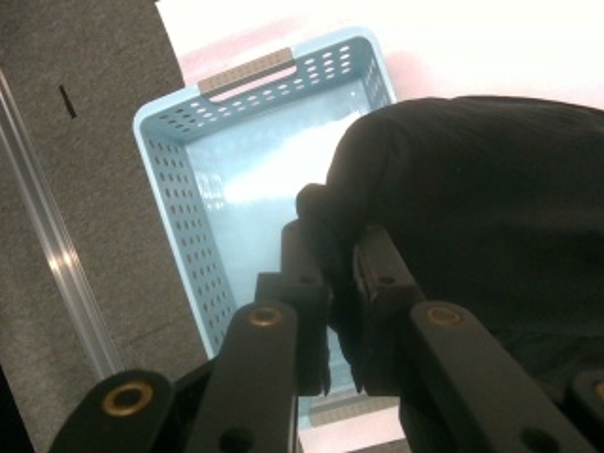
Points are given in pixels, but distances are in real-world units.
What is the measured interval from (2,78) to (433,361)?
1394 millimetres

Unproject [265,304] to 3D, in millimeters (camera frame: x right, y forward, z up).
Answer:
(-7, 75, -14)

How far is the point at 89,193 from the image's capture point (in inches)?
42.78

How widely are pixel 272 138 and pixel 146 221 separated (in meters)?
0.78

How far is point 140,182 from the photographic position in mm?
1075

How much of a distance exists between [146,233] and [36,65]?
1.805 feet

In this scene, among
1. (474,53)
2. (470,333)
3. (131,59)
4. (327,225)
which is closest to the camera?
(470,333)

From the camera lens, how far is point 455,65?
0.39 metres

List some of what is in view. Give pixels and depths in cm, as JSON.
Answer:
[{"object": "basket", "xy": [174, 178], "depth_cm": 36.6}]

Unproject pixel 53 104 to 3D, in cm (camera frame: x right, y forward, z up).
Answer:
(-67.4, 108.7, 33.1)

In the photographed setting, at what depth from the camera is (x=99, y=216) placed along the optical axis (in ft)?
3.57

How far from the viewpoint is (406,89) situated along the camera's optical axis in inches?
15.62

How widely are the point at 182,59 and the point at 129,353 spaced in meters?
0.93

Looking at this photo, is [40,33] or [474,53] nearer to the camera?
[474,53]

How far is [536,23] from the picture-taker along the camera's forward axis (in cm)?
38.4

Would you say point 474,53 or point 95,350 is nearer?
point 474,53

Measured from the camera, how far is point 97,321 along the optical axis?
1086 millimetres

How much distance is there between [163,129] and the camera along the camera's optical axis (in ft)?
1.19
